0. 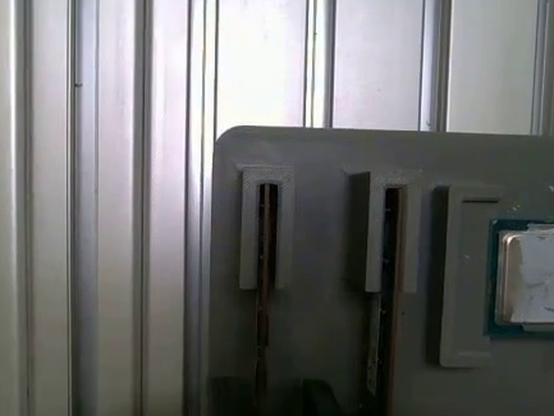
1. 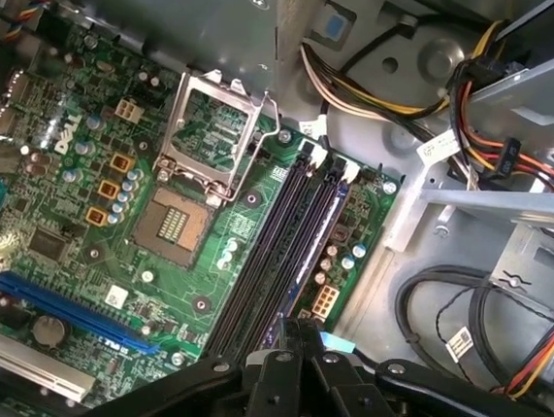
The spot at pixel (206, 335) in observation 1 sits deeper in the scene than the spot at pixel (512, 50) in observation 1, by 59 millimetres.
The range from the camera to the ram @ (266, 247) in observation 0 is 145 millimetres.
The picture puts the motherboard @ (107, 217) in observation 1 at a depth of 230 millimetres.
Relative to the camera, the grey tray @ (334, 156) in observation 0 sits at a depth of 164 millimetres.
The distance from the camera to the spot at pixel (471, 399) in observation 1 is 92 millimetres.
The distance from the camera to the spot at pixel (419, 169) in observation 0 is 166 millimetres.
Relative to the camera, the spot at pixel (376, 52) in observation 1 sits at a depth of 243 millimetres.
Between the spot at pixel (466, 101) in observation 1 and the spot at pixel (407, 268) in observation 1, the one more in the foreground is the spot at pixel (466, 101) in observation 1.
